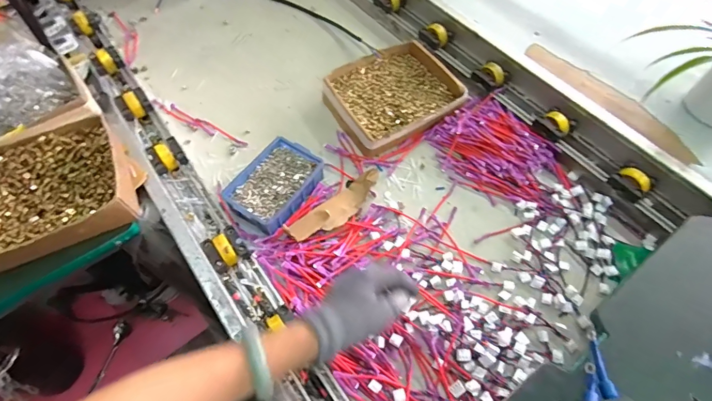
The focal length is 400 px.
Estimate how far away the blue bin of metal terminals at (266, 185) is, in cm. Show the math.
Opposite edges: (307, 148), (242, 218)
Real size ~ 15.4 cm
Size in the image = sqrt((307 - 242)**2 + (218 - 148)**2) = 96 px
Depth = focal length * real size / size in the image = 400 * 15.4 / 96 = 64.2 cm
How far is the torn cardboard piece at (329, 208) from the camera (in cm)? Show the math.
Opposite edges: (289, 235), (379, 174)
Real size ~ 17.4 cm
Size in the image = sqrt((379 - 289)**2 + (235 - 174)**2) = 109 px
Depth = focal length * real size / size in the image = 400 * 17.4 / 109 = 63.9 cm
